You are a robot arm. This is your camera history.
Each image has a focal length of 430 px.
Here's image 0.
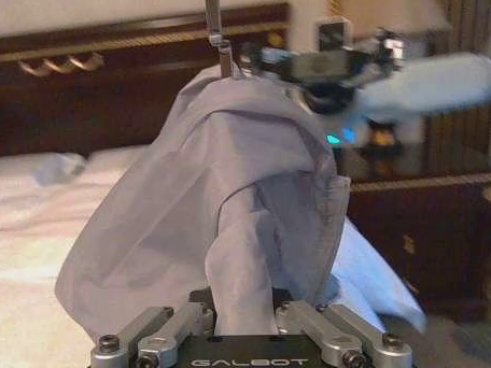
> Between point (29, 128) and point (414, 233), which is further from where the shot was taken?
Point (29, 128).
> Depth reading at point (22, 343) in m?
0.69 metres.
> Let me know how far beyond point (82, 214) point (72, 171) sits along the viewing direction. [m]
0.76 metres.
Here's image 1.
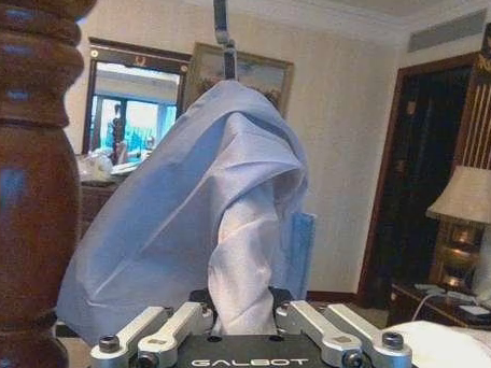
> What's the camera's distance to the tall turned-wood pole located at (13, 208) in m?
0.25 metres.
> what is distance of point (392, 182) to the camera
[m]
3.78 metres.
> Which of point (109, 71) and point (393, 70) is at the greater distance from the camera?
Point (393, 70).
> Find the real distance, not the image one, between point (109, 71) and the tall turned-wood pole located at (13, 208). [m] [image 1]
3.09 metres.
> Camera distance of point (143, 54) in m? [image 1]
3.15 metres.
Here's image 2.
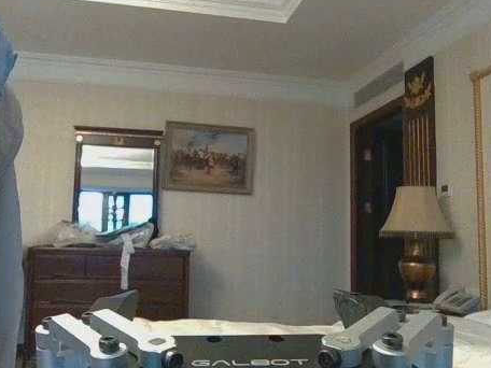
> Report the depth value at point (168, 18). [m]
3.04 metres.
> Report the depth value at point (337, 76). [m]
4.12 metres.
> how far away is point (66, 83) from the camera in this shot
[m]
3.62 metres.
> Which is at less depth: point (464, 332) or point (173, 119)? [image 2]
Point (464, 332).
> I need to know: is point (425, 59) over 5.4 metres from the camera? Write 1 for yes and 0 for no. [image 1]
0
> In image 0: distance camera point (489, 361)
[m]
1.42 metres.
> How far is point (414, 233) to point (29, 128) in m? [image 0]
1.67 metres.
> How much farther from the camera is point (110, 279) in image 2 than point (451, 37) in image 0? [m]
1.19 metres.
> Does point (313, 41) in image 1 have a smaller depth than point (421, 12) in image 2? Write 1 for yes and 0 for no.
0
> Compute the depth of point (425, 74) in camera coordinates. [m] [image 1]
3.45 metres.
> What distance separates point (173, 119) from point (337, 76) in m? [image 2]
1.60 metres.
